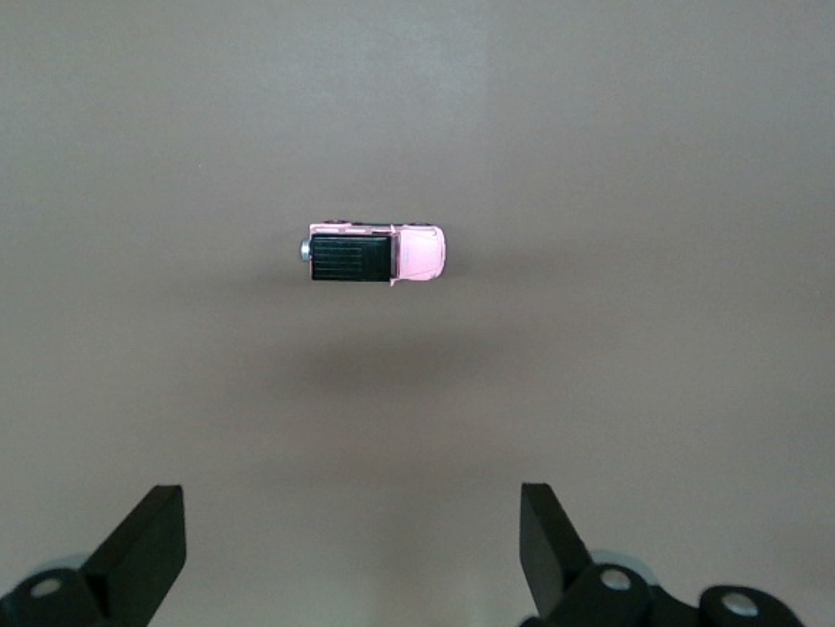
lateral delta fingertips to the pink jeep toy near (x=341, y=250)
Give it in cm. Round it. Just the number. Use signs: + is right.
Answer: -3
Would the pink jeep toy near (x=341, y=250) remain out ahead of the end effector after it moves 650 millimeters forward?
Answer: Nope.
